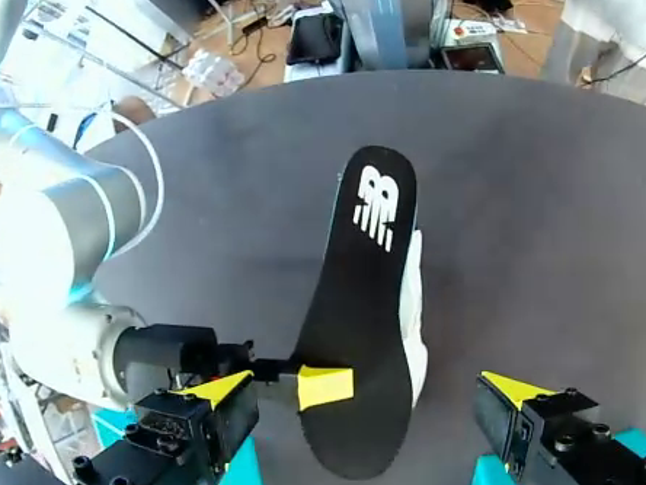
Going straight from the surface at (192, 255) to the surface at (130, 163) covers thirty-two centimetres.
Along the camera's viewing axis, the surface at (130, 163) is sixty-two centimetres out.
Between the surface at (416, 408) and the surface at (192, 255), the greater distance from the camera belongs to the surface at (192, 255).
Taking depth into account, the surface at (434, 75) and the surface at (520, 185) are twenty-three centimetres apart.
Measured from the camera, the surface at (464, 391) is thirty-nine centimetres away.
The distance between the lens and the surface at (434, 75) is forty-three centimetres.
